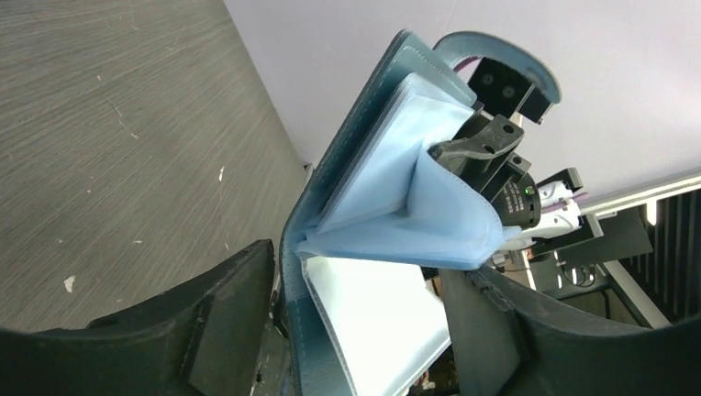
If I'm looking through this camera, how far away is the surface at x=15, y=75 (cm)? 25.6
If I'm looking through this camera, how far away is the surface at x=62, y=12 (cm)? 30.9
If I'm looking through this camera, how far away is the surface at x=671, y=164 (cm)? 78.1
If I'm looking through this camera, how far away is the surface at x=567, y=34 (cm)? 66.3
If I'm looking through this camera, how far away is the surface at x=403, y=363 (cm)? 14.9
